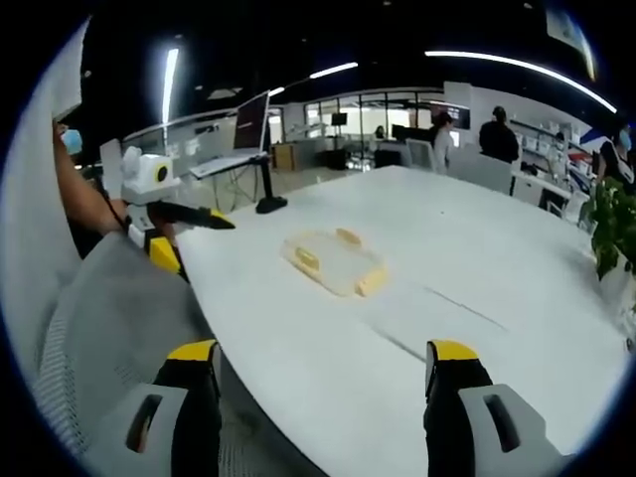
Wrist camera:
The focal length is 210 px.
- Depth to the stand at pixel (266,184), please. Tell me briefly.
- Close to 93.3cm.
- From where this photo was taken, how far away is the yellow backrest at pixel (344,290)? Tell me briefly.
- I can't tell, because I don't see any yellow backrest.
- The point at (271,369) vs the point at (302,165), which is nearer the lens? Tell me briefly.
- I'd say the point at (271,369).
